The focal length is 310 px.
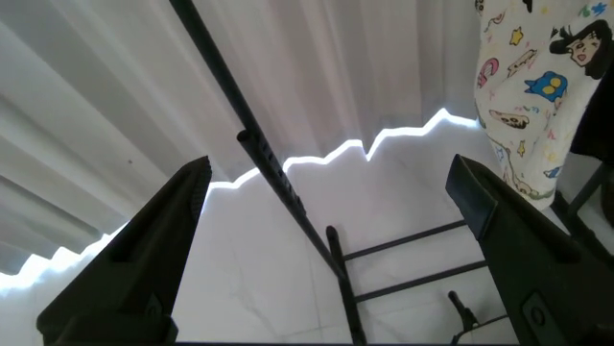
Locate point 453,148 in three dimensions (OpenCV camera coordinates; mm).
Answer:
(574, -100, 1211)

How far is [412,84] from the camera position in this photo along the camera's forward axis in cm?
113.3

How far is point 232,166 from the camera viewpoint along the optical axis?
1.330 m

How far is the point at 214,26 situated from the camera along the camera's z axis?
0.862m

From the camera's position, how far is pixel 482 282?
0.940m

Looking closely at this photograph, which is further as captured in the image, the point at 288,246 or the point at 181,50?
the point at 288,246

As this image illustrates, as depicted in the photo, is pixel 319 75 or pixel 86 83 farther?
pixel 319 75

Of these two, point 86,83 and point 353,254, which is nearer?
point 86,83

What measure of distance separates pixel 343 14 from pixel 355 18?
0.045m

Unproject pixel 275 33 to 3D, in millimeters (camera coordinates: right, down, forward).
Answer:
(-87, -411, 908)

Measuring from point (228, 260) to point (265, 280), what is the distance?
0.179 metres

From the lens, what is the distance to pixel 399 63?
106.9 cm

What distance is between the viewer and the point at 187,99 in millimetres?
1027

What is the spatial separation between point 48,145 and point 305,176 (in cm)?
87.8

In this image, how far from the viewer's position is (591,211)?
95.1cm

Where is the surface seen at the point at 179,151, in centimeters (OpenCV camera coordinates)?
(-47.7, -8.7, 118.2)

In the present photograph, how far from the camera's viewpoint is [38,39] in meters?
0.752

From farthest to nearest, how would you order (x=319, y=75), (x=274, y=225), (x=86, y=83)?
1. (x=274, y=225)
2. (x=319, y=75)
3. (x=86, y=83)

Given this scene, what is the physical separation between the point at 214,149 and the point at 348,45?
2.063 ft

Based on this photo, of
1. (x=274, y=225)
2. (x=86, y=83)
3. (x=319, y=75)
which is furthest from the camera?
(x=274, y=225)

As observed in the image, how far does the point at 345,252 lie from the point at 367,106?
0.547 m

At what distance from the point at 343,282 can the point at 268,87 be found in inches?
27.12

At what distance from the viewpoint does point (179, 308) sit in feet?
3.768
